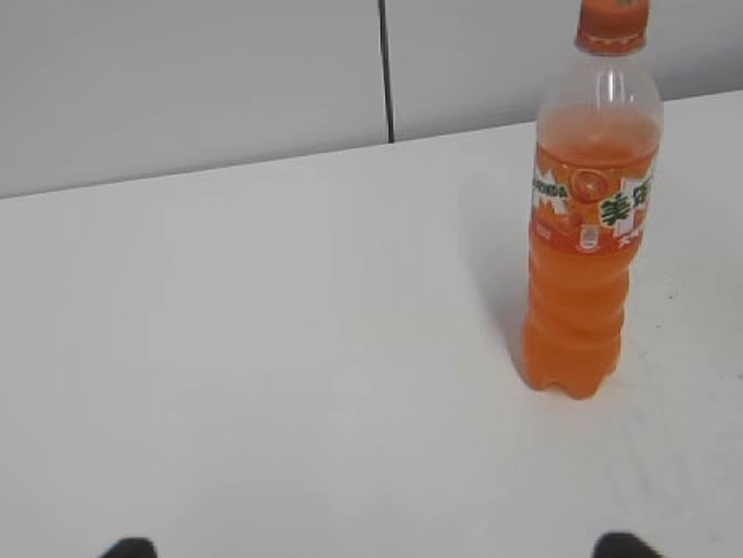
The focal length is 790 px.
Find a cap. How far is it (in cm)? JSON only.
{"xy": [613, 24], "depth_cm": 35.3}
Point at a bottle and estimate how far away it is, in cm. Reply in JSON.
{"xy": [589, 224], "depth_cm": 41.9}
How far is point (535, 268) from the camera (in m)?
0.463
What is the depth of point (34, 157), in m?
0.733
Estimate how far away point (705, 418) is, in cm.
48.7
